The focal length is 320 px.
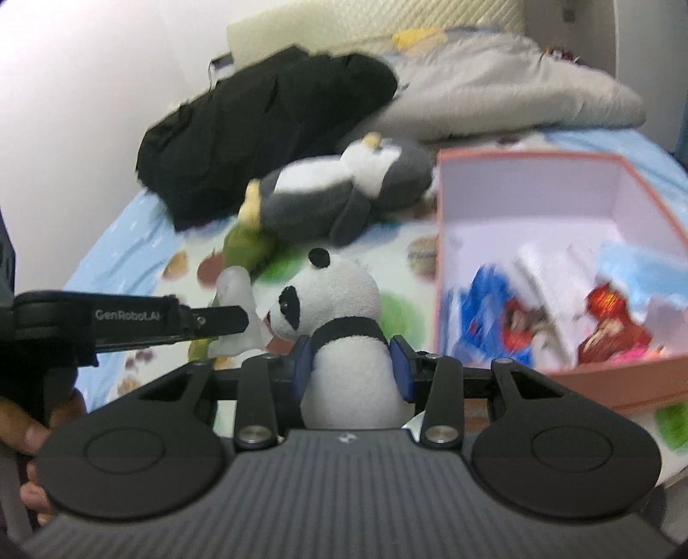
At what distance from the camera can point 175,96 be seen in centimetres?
167.7

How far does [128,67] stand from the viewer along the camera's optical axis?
4.061 ft

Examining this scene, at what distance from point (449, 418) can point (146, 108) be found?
6.866ft

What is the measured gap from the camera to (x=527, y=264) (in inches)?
12.36

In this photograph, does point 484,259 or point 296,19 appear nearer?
point 484,259

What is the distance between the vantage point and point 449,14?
1.324 m

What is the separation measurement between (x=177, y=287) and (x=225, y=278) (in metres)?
0.384

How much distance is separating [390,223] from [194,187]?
43.2 cm

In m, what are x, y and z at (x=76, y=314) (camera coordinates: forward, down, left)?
(0.090, 0.019, 0.107)

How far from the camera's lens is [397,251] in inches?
18.47

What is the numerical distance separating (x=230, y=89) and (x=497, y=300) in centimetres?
76.1

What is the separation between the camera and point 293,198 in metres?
0.459

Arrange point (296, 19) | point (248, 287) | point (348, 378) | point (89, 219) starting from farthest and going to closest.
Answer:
1. point (296, 19)
2. point (89, 219)
3. point (248, 287)
4. point (348, 378)

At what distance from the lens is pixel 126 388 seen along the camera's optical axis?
0.373m

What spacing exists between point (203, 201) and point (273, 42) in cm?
154.5

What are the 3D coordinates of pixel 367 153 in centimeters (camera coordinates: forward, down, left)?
(48.5, -18.0, -2.8)

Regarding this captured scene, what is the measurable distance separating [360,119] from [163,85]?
69.73 inches

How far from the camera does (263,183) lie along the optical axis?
0.550 metres

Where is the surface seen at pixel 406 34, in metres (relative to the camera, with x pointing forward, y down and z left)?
(1.295, -1.180, -0.290)

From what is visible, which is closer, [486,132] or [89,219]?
[486,132]

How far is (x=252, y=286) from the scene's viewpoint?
1.582 feet

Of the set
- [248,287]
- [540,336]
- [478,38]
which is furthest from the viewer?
[478,38]

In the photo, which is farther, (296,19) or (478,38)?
(296,19)
